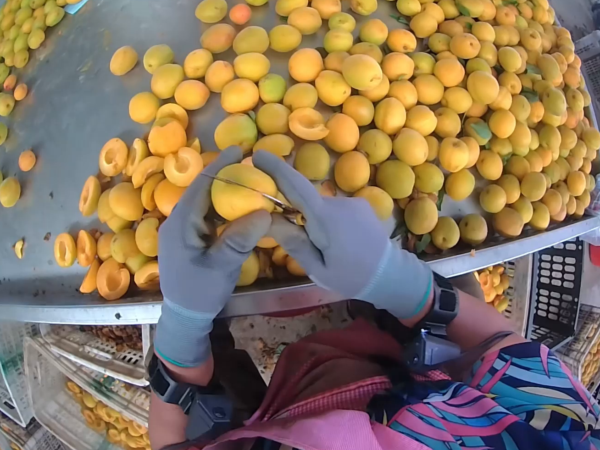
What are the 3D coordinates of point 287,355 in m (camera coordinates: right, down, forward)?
(-0.024, 0.211, 0.423)

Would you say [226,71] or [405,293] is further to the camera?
[226,71]

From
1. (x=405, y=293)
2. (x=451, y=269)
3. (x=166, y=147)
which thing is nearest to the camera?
(x=405, y=293)

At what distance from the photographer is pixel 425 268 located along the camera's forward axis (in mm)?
239

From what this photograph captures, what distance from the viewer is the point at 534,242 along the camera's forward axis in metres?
0.335

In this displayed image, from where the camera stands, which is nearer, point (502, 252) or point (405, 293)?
point (405, 293)

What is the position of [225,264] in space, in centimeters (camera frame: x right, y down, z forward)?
(-5.5, 2.9, 20.0)

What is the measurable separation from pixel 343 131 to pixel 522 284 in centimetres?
63.6

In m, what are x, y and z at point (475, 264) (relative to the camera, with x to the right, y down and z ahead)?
(0.234, 0.053, 0.324)

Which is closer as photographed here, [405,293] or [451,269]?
[405,293]

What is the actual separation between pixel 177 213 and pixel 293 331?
630 millimetres

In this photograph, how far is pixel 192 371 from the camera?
21.5 cm

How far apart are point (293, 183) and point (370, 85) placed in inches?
7.51

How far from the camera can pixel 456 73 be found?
314mm

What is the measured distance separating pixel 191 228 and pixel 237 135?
0.510 ft

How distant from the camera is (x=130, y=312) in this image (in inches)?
11.20

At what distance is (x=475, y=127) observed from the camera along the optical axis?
34.0cm

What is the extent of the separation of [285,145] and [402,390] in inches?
11.87

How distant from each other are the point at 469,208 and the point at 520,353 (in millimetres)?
242

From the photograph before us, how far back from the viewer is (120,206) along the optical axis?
0.965ft

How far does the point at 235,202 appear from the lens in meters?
0.190

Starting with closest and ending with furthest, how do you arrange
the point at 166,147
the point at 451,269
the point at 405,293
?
the point at 405,293 < the point at 166,147 < the point at 451,269

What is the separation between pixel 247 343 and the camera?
731 mm
